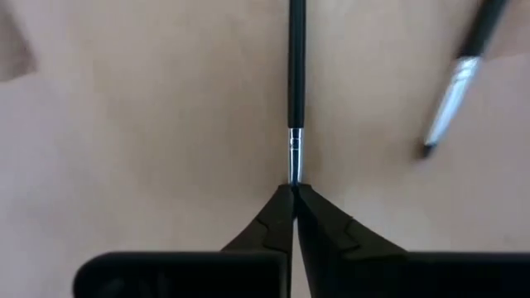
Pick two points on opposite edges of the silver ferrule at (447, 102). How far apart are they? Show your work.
True size: about 3.3 cm
Endpoints: (427, 144), (471, 56)
Apparent size = sqrt((471 - 427)^2 + (144 - 56)^2) = 98 px
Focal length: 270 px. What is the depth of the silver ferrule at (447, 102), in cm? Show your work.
Distance = focal length * true size / apparent size = 270 * 3.3 / 98 = 9.1 cm
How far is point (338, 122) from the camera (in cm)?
10.4
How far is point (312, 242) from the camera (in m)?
0.078
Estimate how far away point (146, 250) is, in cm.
13.0
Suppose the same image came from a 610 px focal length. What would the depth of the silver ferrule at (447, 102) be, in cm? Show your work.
Distance = focal length * true size / apparent size = 610 * 3.3 / 98 = 20.5 cm
